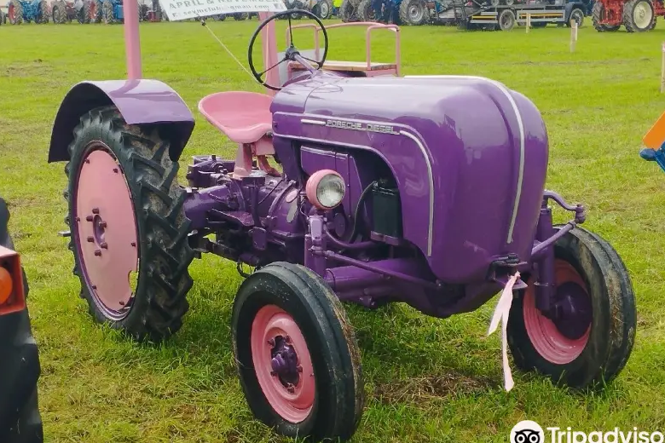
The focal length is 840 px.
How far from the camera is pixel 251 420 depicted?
3194 millimetres

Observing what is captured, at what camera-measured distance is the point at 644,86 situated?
1348 centimetres

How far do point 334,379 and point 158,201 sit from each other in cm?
130

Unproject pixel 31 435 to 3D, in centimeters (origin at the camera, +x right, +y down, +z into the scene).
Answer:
(-73, 52, 202)

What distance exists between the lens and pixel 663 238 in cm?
541

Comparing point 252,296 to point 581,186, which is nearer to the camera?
point 252,296

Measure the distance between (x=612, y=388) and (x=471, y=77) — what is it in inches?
53.1

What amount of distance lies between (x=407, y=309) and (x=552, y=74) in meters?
12.6

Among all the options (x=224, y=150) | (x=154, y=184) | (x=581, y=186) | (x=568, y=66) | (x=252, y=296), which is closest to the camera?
(x=252, y=296)

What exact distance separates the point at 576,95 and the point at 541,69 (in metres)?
4.33

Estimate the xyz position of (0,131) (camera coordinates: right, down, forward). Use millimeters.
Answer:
(-3972, -1076, 9938)

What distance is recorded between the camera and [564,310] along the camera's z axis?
3.41 m

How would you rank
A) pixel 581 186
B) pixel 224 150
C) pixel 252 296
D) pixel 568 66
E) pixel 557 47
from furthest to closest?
1. pixel 557 47
2. pixel 568 66
3. pixel 224 150
4. pixel 581 186
5. pixel 252 296

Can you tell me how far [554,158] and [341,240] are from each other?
512cm

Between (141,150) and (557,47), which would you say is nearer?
(141,150)

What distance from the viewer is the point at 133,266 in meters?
3.80

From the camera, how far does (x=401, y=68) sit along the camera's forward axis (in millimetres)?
16677

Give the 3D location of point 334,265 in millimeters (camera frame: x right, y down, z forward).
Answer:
(8, 176, 3345)

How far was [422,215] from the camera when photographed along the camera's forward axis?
2912mm

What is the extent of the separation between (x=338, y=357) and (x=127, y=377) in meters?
1.23

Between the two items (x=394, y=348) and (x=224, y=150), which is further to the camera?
(x=224, y=150)

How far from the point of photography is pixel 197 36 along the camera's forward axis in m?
29.7

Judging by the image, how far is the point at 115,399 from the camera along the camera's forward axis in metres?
3.40
